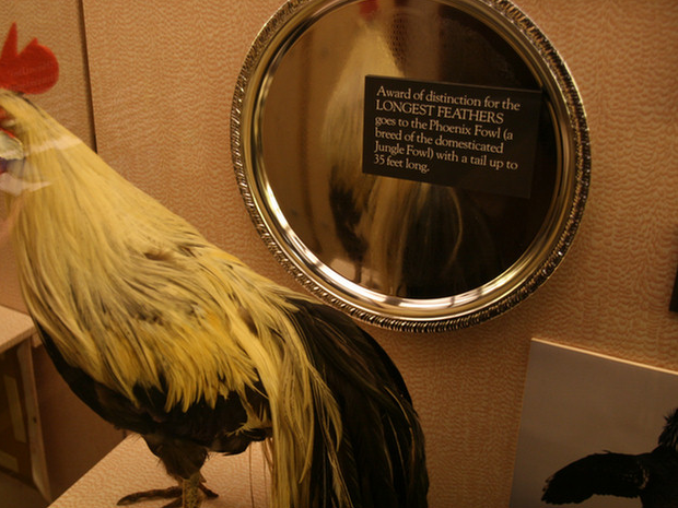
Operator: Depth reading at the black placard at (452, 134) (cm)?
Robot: Roughly 89.0 centimetres.
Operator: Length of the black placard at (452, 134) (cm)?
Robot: Approximately 15.0 centimetres.
